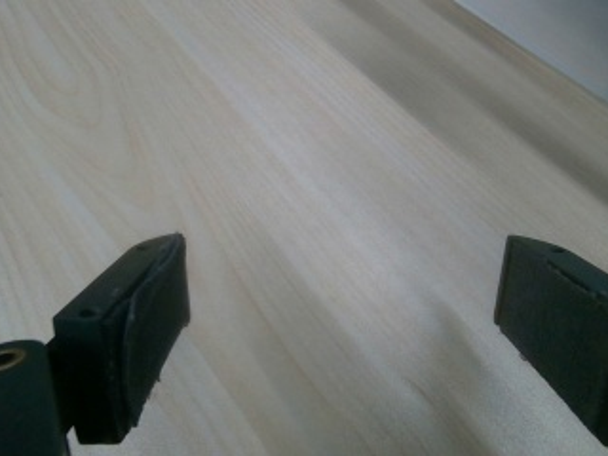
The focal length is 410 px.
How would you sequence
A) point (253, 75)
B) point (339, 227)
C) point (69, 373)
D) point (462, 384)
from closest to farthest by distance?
point (69, 373)
point (462, 384)
point (339, 227)
point (253, 75)

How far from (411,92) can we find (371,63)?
0.021m

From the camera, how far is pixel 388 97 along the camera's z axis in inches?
6.14

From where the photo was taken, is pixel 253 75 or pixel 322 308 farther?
pixel 253 75

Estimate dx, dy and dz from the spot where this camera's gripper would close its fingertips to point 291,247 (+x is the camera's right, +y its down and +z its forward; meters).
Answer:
(-0.013, 0.000, 0.020)

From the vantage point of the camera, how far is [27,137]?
0.159 m

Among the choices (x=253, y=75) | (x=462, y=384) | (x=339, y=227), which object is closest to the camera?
(x=462, y=384)

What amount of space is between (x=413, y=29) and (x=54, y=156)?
0.495 ft

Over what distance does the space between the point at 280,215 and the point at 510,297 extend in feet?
0.241

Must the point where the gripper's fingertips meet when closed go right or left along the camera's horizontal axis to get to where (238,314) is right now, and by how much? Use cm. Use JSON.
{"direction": "left", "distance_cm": 2.8}

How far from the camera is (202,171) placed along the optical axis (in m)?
0.147

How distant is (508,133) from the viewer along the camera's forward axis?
0.146m

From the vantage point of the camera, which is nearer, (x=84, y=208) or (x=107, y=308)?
(x=107, y=308)

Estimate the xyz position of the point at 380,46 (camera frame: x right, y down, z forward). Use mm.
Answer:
(31, -74, 168)

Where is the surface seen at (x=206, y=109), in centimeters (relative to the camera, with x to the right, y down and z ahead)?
(-3.8, -4.6, 16.0)

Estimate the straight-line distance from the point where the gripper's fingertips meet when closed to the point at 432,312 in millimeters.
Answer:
36

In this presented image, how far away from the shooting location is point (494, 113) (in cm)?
15.0

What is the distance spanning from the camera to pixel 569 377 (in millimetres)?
75

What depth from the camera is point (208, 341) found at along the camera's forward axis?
121 millimetres

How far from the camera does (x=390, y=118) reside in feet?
0.499

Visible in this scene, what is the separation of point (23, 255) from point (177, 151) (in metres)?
0.062

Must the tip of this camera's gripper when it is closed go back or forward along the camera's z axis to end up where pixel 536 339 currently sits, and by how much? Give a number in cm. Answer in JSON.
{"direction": "back", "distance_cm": 2.9}

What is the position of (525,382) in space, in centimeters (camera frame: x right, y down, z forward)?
(6.0, 4.2, 11.2)

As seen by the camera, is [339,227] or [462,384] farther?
[339,227]

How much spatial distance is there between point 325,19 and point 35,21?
0.441ft

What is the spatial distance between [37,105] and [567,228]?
0.202 m

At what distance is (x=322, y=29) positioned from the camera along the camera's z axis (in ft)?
0.571
